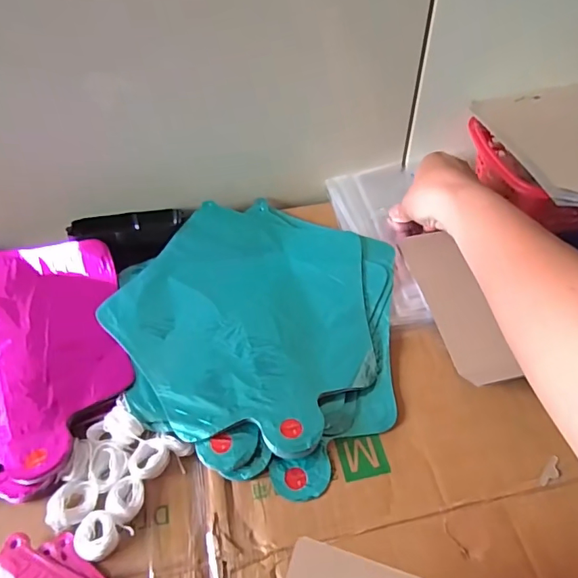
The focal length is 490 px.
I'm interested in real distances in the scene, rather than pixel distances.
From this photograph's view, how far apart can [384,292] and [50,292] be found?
308mm

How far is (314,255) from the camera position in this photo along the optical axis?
0.47 m

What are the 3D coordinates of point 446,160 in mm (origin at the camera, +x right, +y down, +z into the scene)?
(139, -113, 430)

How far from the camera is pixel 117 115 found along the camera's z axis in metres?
0.64

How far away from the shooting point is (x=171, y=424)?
0.36m

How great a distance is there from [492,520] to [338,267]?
0.23 metres

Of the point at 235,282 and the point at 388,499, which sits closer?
the point at 388,499

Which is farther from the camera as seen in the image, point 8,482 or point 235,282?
point 235,282

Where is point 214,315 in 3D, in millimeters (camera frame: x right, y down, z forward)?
(-65, 23, 426)

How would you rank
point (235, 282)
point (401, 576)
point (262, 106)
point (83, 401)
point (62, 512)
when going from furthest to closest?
point (262, 106), point (235, 282), point (83, 401), point (62, 512), point (401, 576)

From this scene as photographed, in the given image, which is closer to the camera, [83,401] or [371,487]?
[371,487]

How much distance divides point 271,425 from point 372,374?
0.09 metres

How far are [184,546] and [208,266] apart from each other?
0.24 m

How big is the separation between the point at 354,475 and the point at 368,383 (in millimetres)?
72

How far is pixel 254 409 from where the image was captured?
0.35m

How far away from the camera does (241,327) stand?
0.41 meters

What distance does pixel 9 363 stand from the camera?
1.295 feet

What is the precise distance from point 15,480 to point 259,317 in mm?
211

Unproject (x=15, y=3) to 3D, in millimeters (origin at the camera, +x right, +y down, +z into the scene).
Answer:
(-325, -338, 578)

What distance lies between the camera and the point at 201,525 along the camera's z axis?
0.33 meters

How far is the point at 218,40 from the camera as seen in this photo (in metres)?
0.70

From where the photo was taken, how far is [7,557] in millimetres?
302

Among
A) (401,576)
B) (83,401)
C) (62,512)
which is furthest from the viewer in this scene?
(83,401)
